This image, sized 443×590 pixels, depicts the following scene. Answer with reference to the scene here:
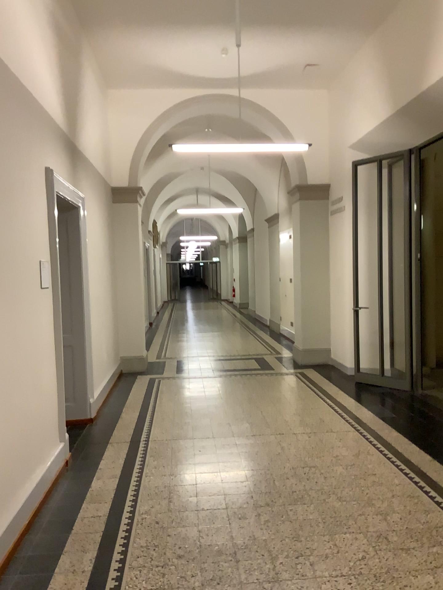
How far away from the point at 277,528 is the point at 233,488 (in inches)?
23.4

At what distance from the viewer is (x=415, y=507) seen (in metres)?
3.25

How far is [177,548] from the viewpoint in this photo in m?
2.84

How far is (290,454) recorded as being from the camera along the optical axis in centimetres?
419

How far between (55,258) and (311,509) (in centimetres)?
266

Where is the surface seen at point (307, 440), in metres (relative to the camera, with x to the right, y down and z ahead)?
(0.79, 1.40, 4.49)

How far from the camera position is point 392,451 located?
418 cm

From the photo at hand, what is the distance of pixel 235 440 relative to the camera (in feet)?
14.9

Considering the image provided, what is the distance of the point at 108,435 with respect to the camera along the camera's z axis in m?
4.77

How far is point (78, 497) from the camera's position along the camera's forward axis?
3.46m

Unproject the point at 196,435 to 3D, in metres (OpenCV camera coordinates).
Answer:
(-0.23, 1.42, 4.69)

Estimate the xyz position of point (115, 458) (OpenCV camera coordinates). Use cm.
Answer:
(-90, 146, 418)

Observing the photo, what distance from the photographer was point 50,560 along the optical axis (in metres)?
2.75

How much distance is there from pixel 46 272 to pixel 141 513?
1.83 metres

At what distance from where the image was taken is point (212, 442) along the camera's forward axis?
450 cm

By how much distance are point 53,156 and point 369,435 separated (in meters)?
3.77
